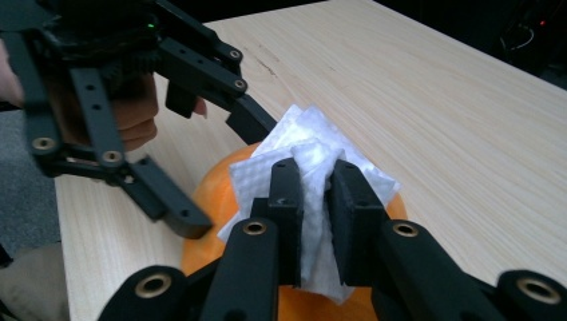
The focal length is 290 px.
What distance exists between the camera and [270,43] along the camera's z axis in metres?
0.459

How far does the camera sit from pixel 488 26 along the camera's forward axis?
1.345 meters

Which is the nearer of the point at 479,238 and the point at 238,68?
the point at 238,68

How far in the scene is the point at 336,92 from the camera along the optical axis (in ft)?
1.217

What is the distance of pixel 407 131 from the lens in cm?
32.4

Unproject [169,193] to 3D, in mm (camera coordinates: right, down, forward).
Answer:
(-45, 13, 115)

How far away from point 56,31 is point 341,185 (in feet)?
0.451

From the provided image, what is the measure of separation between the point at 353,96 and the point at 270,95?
104 millimetres

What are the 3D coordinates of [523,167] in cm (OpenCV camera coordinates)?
(24.3, 0.8, 29.2)

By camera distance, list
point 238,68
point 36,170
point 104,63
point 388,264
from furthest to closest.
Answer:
1. point 36,170
2. point 238,68
3. point 104,63
4. point 388,264

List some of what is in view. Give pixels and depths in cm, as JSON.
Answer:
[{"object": "folded white tissue wipe", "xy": [314, 175], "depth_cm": 8.9}]

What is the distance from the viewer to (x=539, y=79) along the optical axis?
416mm

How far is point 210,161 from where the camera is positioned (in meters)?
0.283

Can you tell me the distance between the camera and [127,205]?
24.2cm

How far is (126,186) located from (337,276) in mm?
90

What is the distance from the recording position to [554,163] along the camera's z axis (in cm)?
29.8

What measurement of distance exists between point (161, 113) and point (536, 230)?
0.379 m

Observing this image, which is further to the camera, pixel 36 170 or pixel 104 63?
pixel 36 170
